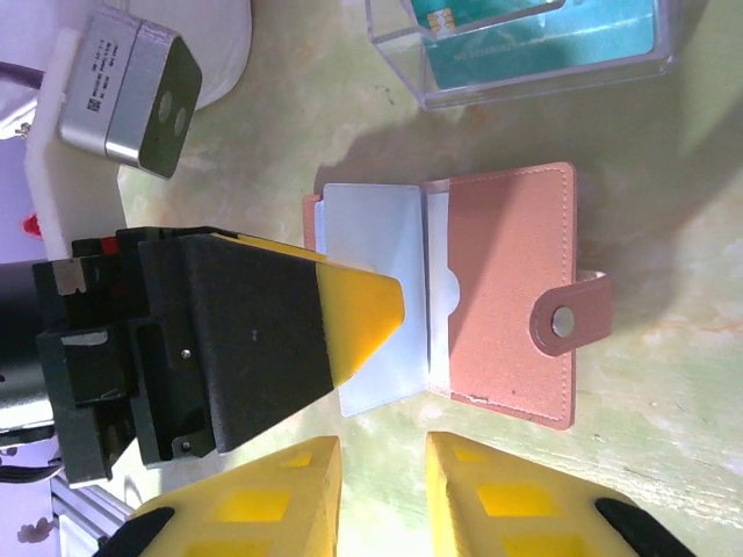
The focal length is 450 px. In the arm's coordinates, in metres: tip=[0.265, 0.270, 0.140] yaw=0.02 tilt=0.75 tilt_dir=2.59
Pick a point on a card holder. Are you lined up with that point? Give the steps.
Card holder: at (509, 308)
Going straight down, the gripper lands at: (553, 356)
Error right in the image ≈ -0.018 m
Error up in the image ≈ 0.018 m
Image right, in the arm's axes = (cos(yaw), sin(yaw)) = (cos(0.02), sin(0.02)) = (1.000, 0.020)
Image up, in the arm's axes = (-sin(yaw), cos(yaw)) = (-0.020, 1.000)
Move = error right × image right + error up × image up = -0.018 × (1.000, 0.020) + 0.018 × (-0.020, 1.000) = (-0.018, 0.018) m
New position = tip + move = (0.265, 0.270) + (-0.018, 0.018) = (0.247, 0.288) m
Length of the move = √((-0.018)² + 0.018²) = 0.025 m
Lined up (within 0.02 m)? 0.025 ≥ 0.02, so no
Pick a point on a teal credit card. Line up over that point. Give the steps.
Teal credit card: at (586, 31)
Going straight down, the gripper lands at: (553, 356)
Error right in the image ≈ 0.013 m
Error up in the image ≈ 0.120 m
Image right, in the arm's axes = (cos(yaw), sin(yaw)) = (cos(0.02), sin(0.02)) = (1.000, 0.020)
Image up, in the arm's axes = (-sin(yaw), cos(yaw)) = (-0.020, 1.000)
Move = error right × image right + error up × image up = 0.013 × (1.000, 0.020) + 0.120 × (-0.020, 1.000) = (0.011, 0.120) m
New position = tip + move = (0.265, 0.270) + (0.011, 0.120) = (0.276, 0.390) m
Length of the move = √(0.011² + 0.120²) = 0.121 m
Lined up before moving (within 0.02 m)? 0.121 ≥ 0.02, so no
